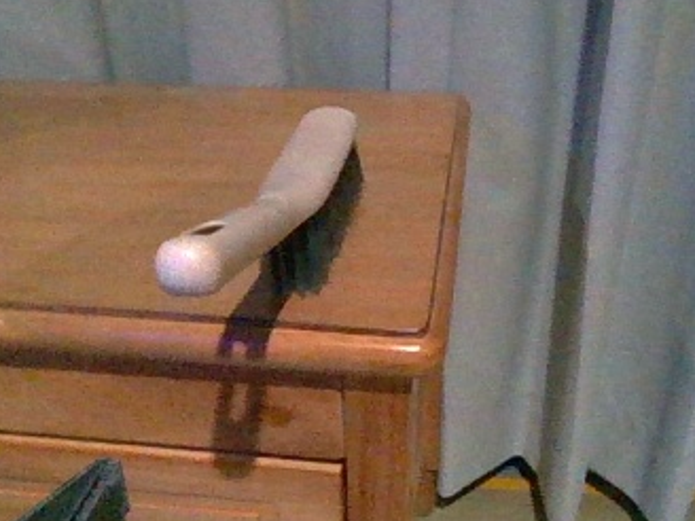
The picture puts point (611, 420) at a depth of 0.97 m.
Looking through the camera, the nightstand near (34, 219) is about 0.55 m away.
Point (488, 26) lies at a distance from the nightstand near (34, 219) of about 0.42 m.
